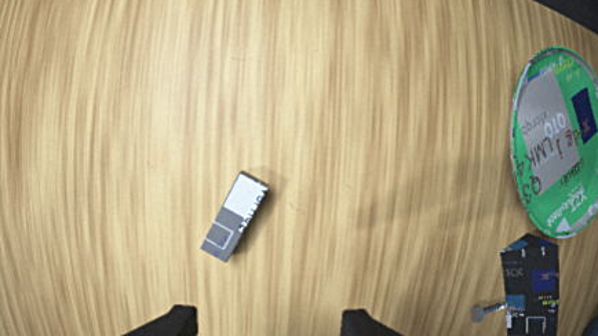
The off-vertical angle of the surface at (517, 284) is 41 degrees.
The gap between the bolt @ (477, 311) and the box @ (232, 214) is 191 mm.
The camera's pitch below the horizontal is 85 degrees.
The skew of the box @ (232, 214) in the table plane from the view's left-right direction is 61 degrees.
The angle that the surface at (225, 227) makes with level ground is 0 degrees.
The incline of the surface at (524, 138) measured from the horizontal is 0 degrees.
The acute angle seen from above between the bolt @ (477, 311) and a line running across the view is 7 degrees.
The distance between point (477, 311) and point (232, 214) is 204 mm.
